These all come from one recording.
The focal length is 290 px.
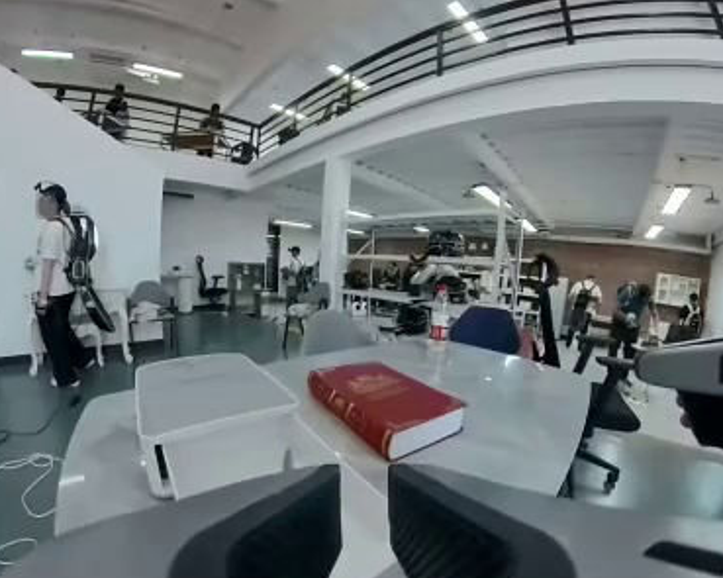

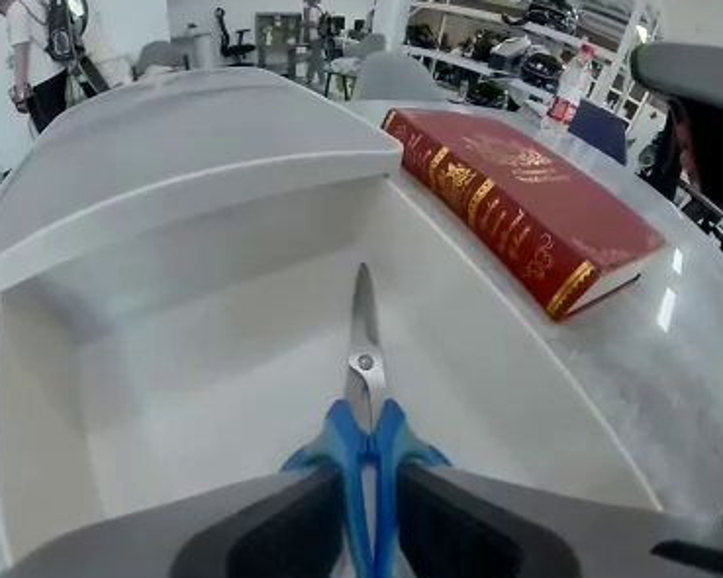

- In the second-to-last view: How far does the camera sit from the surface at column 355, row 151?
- Maybe 3.31 m.
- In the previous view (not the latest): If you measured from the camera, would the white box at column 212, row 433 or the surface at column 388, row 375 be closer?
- It's the white box at column 212, row 433.
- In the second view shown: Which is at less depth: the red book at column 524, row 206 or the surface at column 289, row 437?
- The surface at column 289, row 437, by the look of it.
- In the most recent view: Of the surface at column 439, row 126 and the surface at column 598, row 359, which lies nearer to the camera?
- That's the surface at column 598, row 359.
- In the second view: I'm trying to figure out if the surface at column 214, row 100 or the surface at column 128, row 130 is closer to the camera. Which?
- The surface at column 128, row 130 is the nearer one.
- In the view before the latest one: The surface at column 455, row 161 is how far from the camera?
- It's 3.94 m away.
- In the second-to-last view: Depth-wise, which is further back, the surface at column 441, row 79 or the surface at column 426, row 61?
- Farther: the surface at column 426, row 61
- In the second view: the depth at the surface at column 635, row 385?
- Approximately 0.16 m.
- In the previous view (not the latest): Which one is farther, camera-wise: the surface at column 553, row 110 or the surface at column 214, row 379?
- That would be the surface at column 553, row 110.
